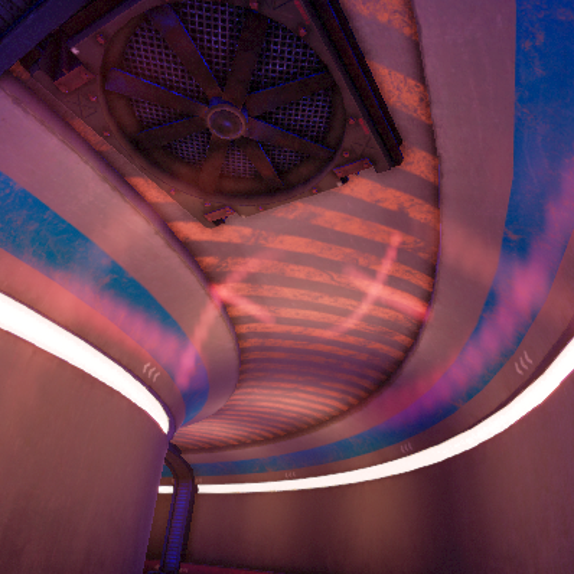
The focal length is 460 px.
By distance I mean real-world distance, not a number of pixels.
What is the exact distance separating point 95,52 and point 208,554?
153 ft

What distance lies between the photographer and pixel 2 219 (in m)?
11.6

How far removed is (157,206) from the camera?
13.5m

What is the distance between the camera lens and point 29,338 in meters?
13.3

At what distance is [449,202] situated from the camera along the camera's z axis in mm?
11376

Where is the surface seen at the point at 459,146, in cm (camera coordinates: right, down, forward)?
(366, -296, 970)

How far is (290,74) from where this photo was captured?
9399mm

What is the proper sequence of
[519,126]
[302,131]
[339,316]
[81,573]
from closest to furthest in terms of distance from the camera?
[519,126], [302,131], [81,573], [339,316]

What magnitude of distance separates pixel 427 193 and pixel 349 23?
16.2 feet

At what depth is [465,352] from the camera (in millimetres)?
17700

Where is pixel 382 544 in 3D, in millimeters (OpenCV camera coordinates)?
(6090, 16248, 28394)

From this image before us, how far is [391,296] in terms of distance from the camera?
57.6ft

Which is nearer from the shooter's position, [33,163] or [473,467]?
[33,163]

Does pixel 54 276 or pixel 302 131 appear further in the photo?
pixel 54 276

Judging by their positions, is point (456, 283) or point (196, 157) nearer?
point (196, 157)

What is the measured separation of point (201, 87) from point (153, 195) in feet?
14.2

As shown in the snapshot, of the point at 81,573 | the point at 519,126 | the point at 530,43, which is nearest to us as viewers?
the point at 530,43

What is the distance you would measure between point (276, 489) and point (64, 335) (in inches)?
1313

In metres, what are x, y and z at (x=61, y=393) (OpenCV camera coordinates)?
(-6.61, 3.14, 13.77)

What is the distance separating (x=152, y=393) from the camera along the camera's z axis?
19427 millimetres

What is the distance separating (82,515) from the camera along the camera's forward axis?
567 inches

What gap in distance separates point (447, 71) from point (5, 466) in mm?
13534

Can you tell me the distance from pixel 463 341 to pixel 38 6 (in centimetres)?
1567
